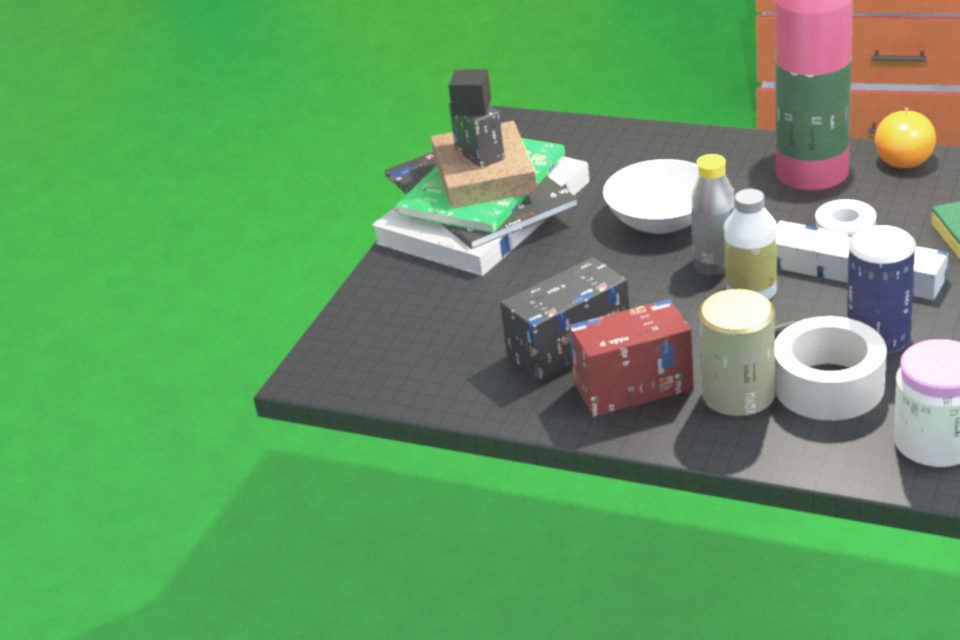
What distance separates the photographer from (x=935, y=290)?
1.74 metres

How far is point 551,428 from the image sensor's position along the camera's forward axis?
1643 millimetres

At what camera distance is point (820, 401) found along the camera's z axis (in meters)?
1.59

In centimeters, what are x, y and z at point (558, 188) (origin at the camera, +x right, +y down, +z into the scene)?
(9.5, -15.9, 195.3)

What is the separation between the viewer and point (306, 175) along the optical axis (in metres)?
3.75

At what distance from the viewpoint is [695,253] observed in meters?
1.83

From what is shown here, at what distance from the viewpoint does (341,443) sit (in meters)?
2.93

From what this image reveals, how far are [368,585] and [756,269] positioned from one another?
3.626 feet

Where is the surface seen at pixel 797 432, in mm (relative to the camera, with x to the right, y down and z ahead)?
(314, 111, 1595)

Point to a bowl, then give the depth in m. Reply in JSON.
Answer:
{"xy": [653, 195], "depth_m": 1.970}

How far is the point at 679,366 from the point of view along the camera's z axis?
1.65 meters

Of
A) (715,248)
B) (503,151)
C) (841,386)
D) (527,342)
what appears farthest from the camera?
(503,151)

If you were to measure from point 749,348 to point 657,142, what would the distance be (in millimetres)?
584

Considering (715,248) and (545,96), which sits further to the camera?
(545,96)

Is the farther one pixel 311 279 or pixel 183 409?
pixel 311 279

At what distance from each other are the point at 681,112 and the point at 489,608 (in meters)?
1.63

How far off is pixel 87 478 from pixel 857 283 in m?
1.72

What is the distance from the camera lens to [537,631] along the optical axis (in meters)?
2.50
